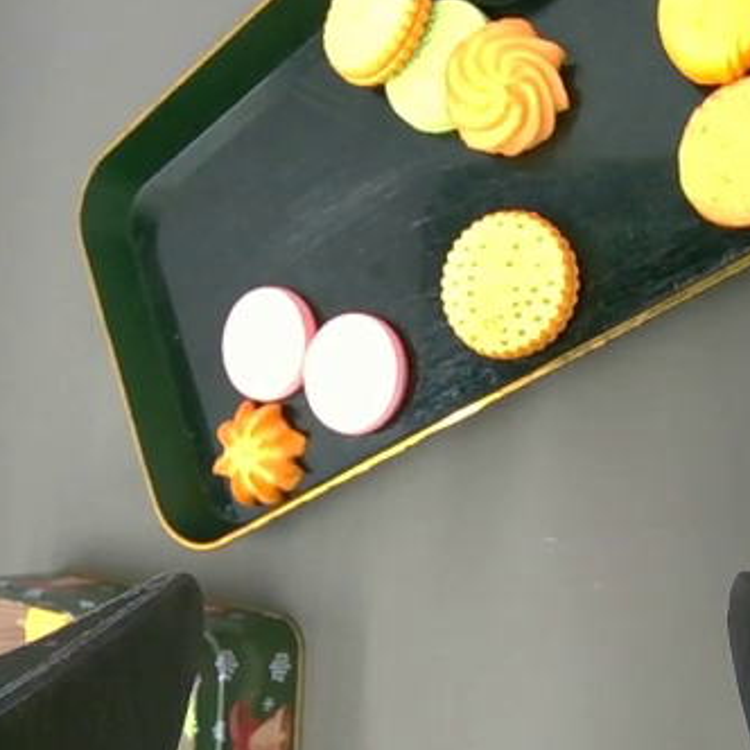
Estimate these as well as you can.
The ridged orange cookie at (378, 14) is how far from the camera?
Somewhere near 31.0 centimeters.
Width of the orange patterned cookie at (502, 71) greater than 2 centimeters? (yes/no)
yes
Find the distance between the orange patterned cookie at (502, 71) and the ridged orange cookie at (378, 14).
Straight line: 6.0 centimeters.
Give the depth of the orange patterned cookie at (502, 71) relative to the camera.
The camera is 28.3 centimeters from the orange patterned cookie at (502, 71).
